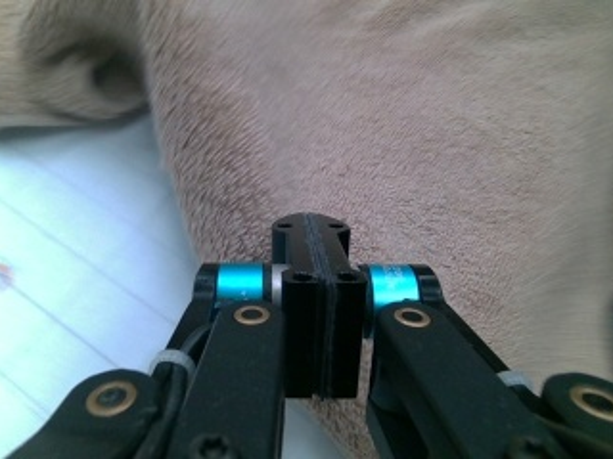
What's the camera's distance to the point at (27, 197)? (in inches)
5.5 inches
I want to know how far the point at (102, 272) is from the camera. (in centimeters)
13.1 centimeters
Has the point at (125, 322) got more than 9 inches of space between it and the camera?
no
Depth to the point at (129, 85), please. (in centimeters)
16.4 centimeters
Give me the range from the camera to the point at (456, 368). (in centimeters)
6.4 centimeters
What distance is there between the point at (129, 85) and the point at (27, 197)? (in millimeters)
60 millimeters
